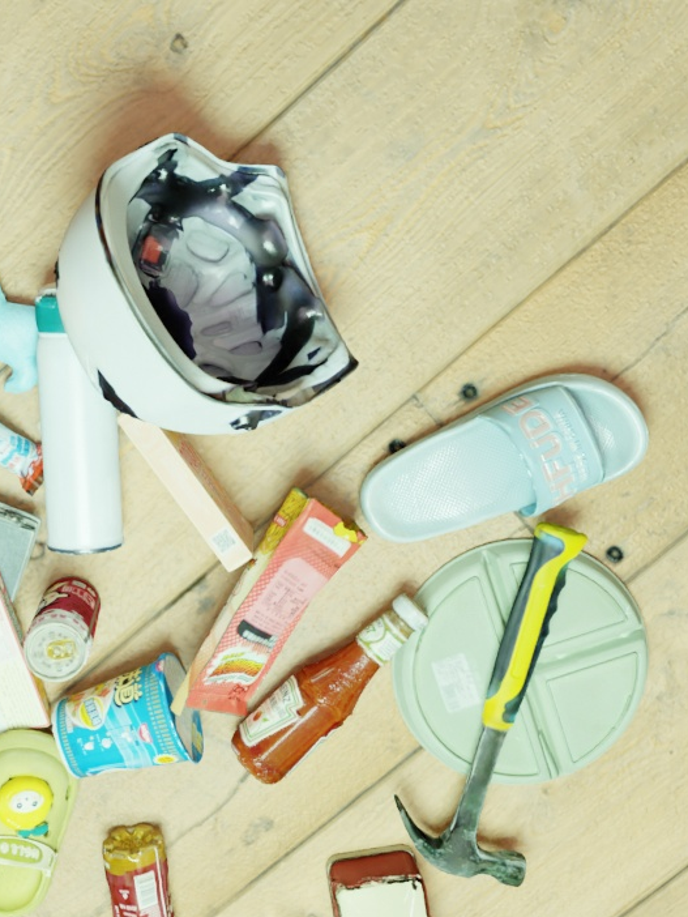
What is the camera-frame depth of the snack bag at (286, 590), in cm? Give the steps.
Opposite edges: (331, 510), (203, 710)
Actual span across the view ≈ 20.1 cm
Apparent span = √((331 − 203)² + (710 − 510)²) = 237 px
Focal length ≈ 1200 px
Depth = focal length × actual span / apparent span = 1200 × 20.1 / 237 = 101.8 cm
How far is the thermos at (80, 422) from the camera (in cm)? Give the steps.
Opposite edges: (53, 290), (70, 554)
Actual span across the view ≈ 22.1 cm
Apparent span = √((70 − 53)² + (554 − 290)²) = 265 px
Depth = focal length × actual span / apparent span = 1200 × 22.1 / 265 = 100.1 cm
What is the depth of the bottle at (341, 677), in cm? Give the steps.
Opposite edges: (243, 766), (417, 605)
Actual span across the view ≈ 20.7 cm
Apparent span = √((417 − 243)² + (766 − 605)²) = 237 px
Depth = focal length × actual span / apparent span = 1200 × 20.7 / 237 = 104.8 cm
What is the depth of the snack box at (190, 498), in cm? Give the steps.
Opposite edges: (127, 415), (241, 567)
Actual span across the view ≈ 15.9 cm
Apparent span = √((241 − 127)² + (567 − 415)²) = 190 px
Depth = focal length × actual span / apparent span = 1200 × 15.9 / 190 = 100.4 cm
